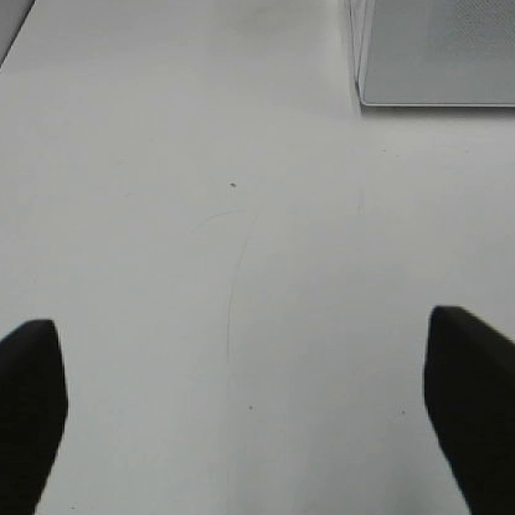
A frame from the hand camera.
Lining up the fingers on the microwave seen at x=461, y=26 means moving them 17 cm to the right and 4 cm up.
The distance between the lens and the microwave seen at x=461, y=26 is 46 cm.
